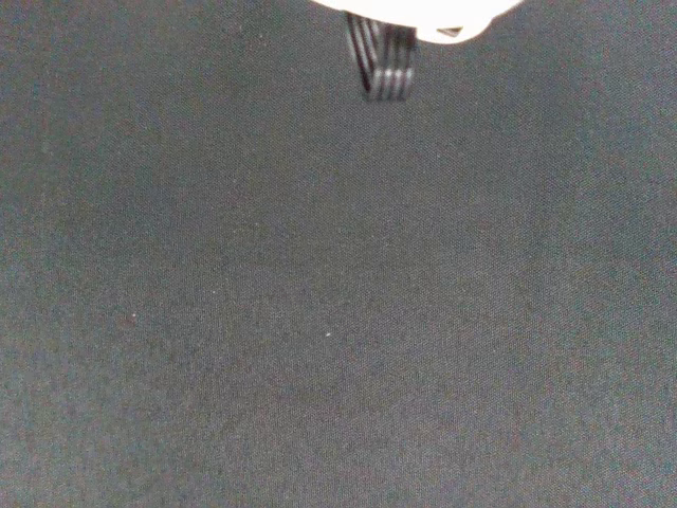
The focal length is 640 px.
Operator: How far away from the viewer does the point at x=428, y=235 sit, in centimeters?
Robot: 23.1 centimeters
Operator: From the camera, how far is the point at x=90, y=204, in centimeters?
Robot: 23.6 centimeters
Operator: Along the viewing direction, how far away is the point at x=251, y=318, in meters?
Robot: 0.235 meters
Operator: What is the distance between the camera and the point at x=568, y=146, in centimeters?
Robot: 22.8 centimeters
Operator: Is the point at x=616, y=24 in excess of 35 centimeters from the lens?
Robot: no
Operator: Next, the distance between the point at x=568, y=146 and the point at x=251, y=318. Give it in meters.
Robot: 0.128 meters
